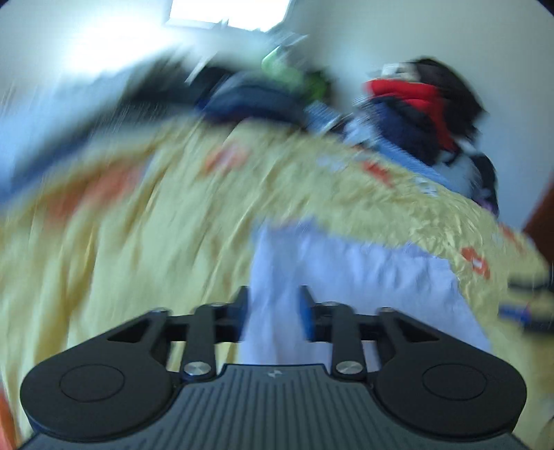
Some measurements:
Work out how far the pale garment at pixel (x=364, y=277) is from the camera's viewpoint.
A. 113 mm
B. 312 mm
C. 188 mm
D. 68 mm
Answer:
B. 312 mm
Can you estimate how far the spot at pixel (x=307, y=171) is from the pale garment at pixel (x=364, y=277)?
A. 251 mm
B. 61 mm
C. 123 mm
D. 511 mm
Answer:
A. 251 mm
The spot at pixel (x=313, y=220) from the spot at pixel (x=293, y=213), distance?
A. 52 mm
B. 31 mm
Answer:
B. 31 mm
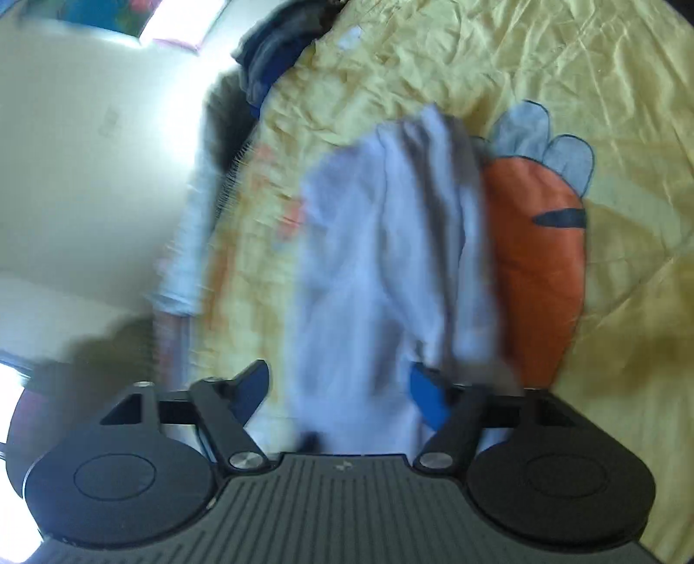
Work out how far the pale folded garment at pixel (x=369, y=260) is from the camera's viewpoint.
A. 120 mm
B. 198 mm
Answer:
B. 198 mm
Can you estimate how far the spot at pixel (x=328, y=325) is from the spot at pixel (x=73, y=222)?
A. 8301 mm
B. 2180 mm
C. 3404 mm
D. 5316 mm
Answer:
B. 2180 mm
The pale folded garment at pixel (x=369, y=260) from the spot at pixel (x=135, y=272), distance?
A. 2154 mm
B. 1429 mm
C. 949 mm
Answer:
A. 2154 mm
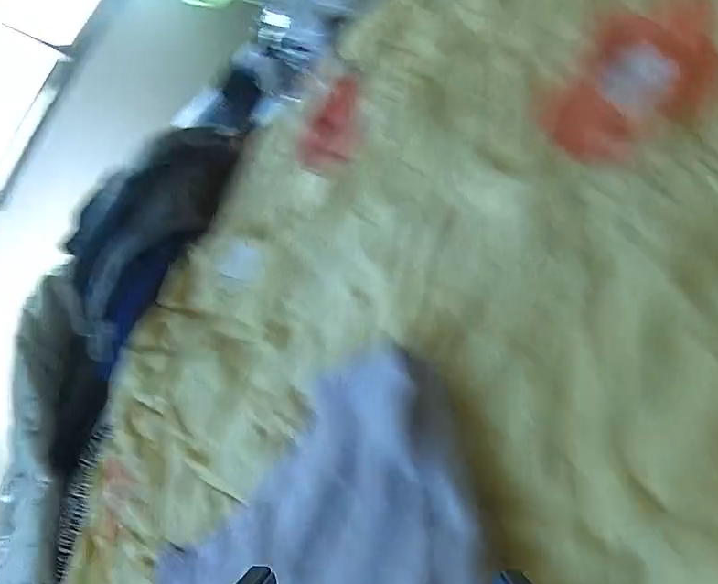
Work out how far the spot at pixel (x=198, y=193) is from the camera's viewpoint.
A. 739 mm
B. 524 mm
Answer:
A. 739 mm
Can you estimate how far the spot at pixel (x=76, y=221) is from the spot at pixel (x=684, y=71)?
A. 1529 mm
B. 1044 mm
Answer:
B. 1044 mm
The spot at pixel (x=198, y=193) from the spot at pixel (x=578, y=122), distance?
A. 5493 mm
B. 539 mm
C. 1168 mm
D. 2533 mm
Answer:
B. 539 mm
